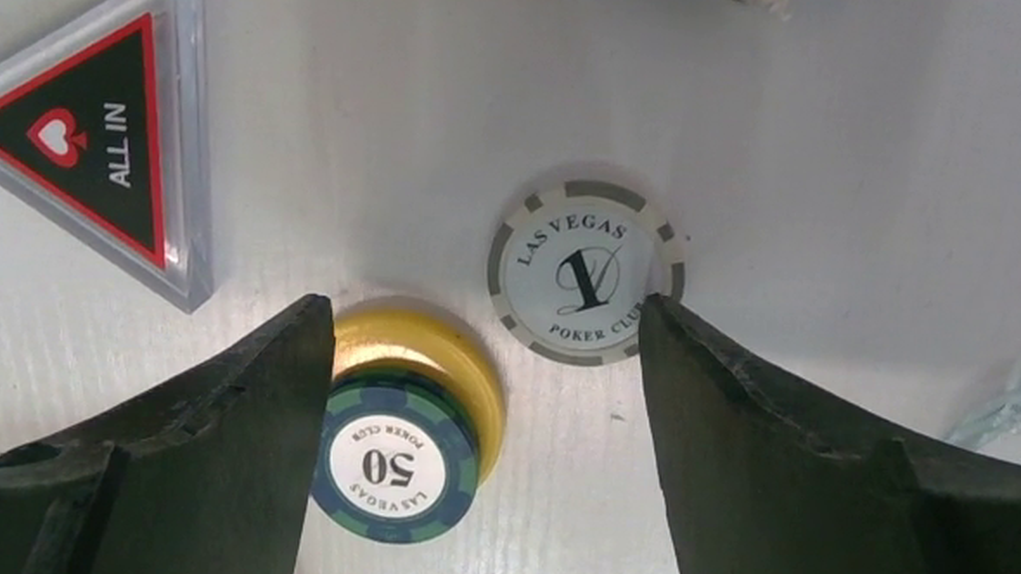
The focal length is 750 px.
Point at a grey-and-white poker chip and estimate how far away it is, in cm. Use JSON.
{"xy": [587, 244], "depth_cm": 15.4}
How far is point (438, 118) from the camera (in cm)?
15.0
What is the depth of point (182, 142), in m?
0.152
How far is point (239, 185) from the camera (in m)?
0.160
